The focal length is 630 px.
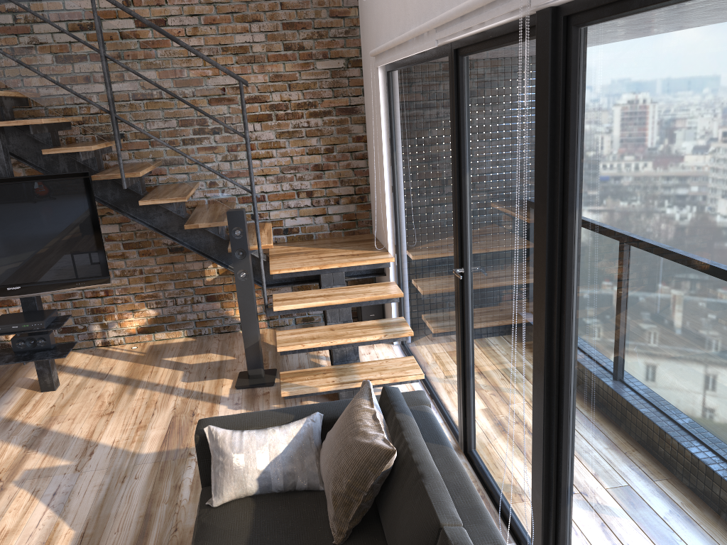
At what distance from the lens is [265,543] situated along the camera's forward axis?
2.18m

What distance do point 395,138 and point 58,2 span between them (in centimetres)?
220

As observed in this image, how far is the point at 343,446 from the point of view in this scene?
2.27 meters

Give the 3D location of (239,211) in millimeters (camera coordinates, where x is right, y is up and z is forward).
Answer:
(-792, 455, 4027)

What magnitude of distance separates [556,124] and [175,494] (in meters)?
2.50

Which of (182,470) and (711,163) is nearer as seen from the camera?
(711,163)

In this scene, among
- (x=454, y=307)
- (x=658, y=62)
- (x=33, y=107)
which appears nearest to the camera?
(x=658, y=62)

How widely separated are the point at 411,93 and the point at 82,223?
2237 millimetres

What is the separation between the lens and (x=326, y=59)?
4906 millimetres

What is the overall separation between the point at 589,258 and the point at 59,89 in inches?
132

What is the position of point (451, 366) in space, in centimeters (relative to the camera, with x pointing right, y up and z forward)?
(48, -46, 347)

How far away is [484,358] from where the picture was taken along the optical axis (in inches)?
115

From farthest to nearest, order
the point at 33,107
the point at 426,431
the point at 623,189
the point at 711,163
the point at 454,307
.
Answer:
the point at 33,107, the point at 454,307, the point at 426,431, the point at 623,189, the point at 711,163

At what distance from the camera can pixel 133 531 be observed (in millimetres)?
2893

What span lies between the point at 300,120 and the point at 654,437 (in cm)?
399

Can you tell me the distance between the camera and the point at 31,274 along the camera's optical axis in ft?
13.4

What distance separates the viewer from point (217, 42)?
4.75 m

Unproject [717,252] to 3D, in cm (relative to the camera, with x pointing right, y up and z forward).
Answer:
(73, 6, 129)

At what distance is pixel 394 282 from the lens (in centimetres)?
453

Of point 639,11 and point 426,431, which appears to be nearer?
point 639,11

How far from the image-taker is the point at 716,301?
51.6 inches

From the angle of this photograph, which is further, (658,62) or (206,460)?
(206,460)

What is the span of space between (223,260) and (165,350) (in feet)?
3.14
